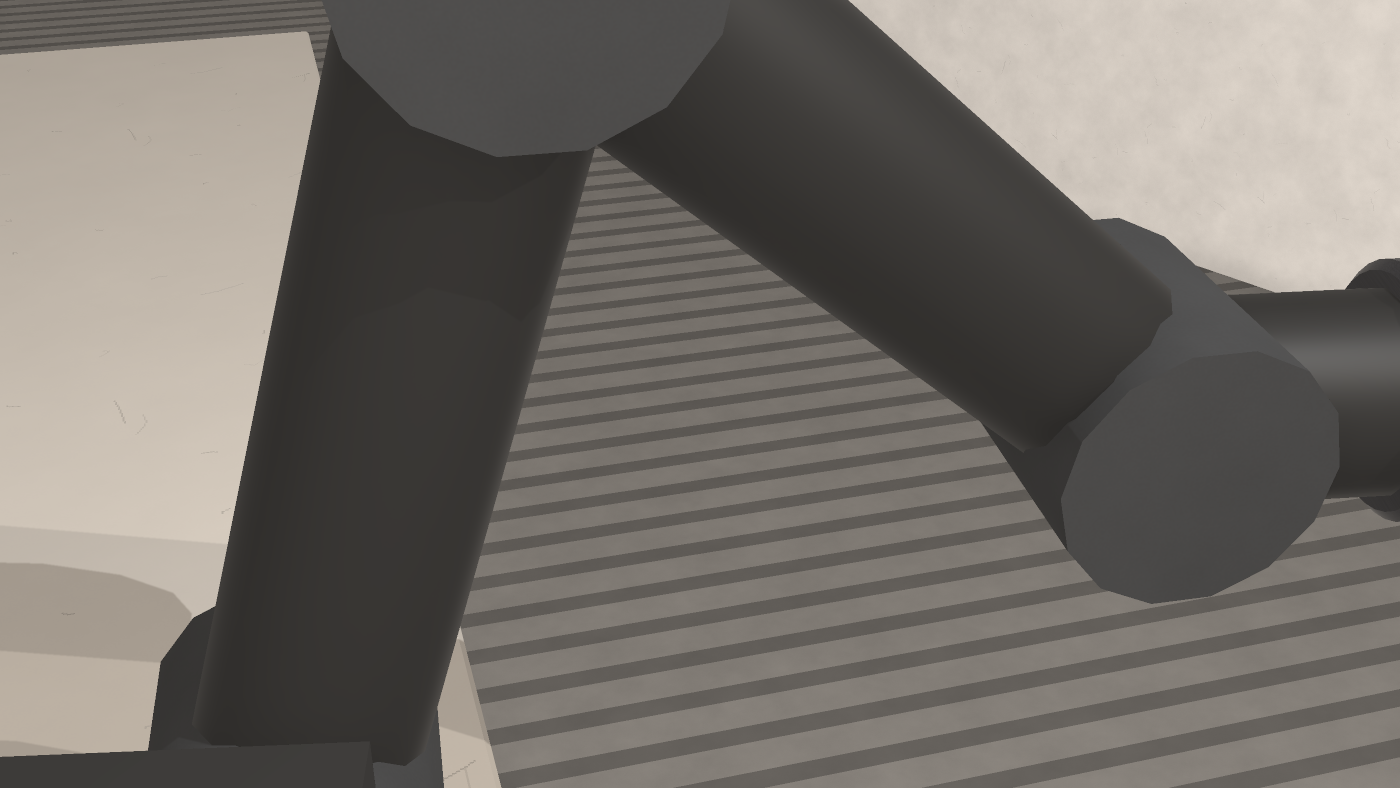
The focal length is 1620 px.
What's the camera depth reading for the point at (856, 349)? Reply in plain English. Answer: Seen from the camera, the point at (856, 349) lies at a depth of 2.11 metres.
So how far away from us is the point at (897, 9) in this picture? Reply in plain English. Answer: The point at (897, 9) is at a depth of 2.57 metres.
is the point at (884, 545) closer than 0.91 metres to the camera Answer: No
